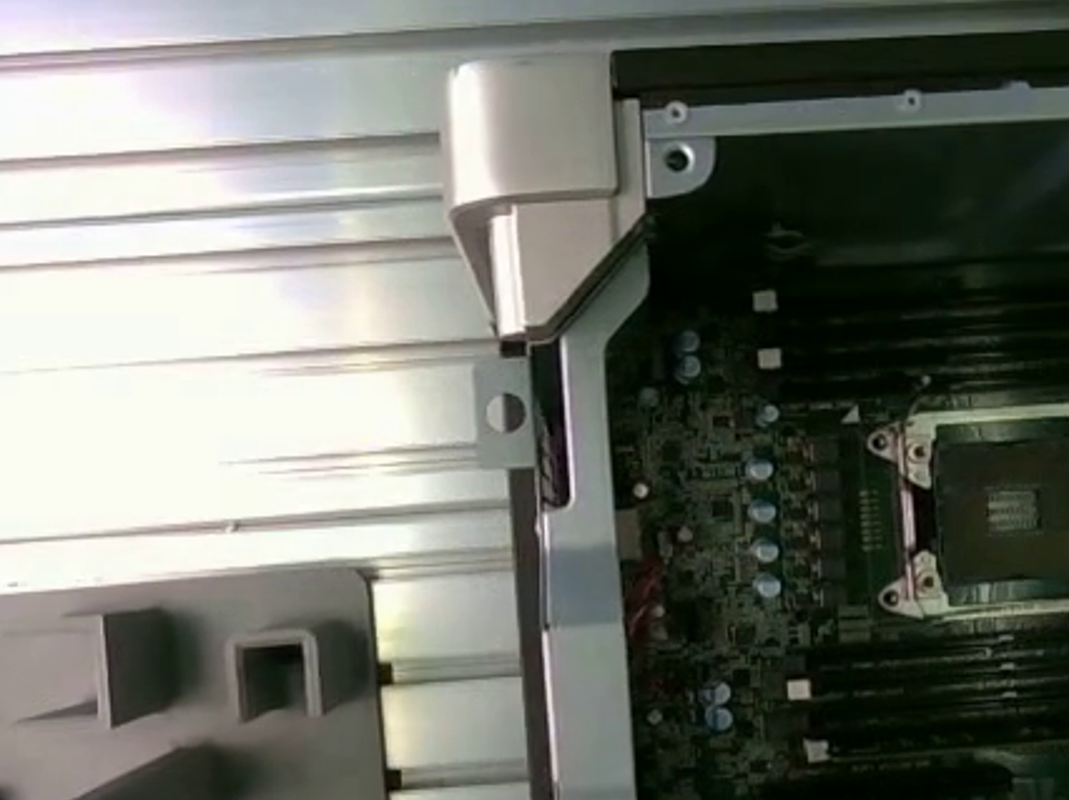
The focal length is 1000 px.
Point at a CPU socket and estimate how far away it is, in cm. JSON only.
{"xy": [1025, 515], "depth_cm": 35.7}
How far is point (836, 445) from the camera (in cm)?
35.5
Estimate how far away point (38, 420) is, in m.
0.370
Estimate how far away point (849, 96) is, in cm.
20.8
